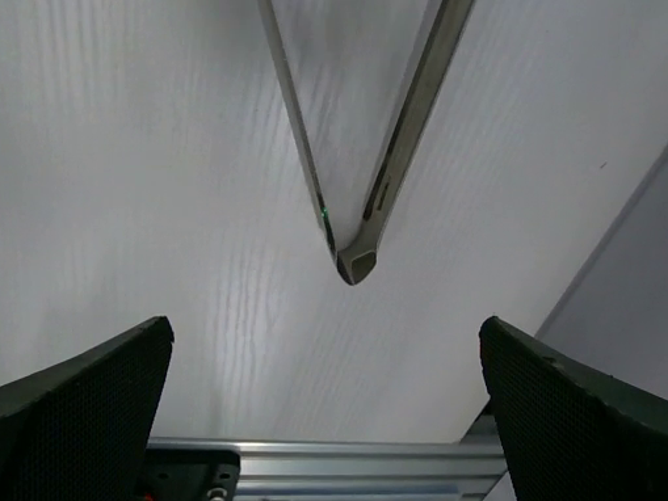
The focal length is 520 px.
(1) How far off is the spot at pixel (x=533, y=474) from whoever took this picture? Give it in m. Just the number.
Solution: 0.110
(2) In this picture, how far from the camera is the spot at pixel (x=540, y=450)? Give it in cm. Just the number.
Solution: 10.6
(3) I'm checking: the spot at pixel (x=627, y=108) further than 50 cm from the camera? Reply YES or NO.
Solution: NO
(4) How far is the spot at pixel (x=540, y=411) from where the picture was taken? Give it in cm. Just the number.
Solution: 10.6
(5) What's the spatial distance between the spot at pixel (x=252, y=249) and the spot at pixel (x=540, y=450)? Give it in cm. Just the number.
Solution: 16.2
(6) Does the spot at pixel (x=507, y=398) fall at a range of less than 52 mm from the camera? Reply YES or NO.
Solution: NO
